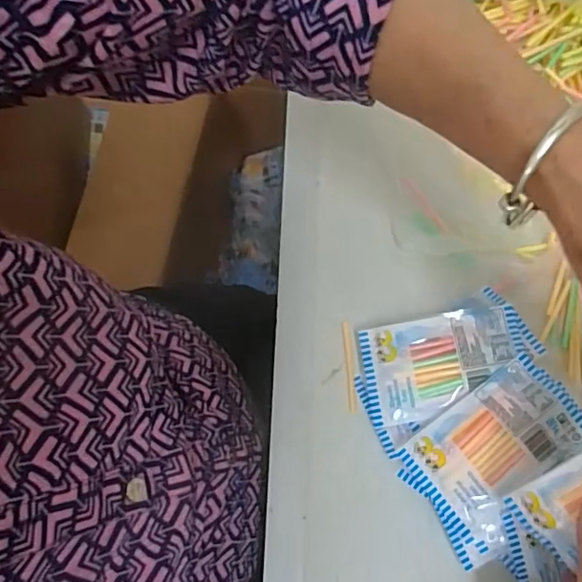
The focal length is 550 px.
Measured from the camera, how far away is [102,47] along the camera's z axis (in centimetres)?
24.3

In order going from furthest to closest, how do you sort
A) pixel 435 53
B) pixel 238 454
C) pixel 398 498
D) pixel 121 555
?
pixel 238 454 > pixel 398 498 > pixel 121 555 > pixel 435 53

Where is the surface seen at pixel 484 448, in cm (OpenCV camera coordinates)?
(11.8, 9.7, 30.9)

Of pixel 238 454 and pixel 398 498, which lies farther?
pixel 238 454

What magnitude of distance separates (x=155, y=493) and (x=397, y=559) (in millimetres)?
152

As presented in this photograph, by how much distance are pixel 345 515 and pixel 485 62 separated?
26.8 cm

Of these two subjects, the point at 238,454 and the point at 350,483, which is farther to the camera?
the point at 238,454

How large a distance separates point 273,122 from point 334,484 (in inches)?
31.93

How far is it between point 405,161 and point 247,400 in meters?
0.224

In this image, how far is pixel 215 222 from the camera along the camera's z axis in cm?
112.8

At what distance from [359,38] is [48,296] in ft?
0.563

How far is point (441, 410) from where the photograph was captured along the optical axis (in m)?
0.329

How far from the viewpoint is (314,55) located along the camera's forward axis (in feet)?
0.865

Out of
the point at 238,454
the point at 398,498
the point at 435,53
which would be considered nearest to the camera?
the point at 435,53

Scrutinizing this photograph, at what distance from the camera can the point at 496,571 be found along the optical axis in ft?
1.013

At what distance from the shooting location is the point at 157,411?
1.100 feet

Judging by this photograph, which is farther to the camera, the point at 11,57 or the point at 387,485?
the point at 387,485

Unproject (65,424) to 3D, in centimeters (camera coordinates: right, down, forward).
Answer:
(-9.7, 6.2, 26.1)

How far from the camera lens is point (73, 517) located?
25.7 cm

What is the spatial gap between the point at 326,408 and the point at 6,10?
0.255 m

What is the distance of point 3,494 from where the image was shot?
0.729 feet

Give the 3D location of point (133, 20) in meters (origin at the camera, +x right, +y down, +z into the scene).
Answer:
(-0.055, -0.099, 0.236)

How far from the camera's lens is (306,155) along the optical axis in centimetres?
42.8
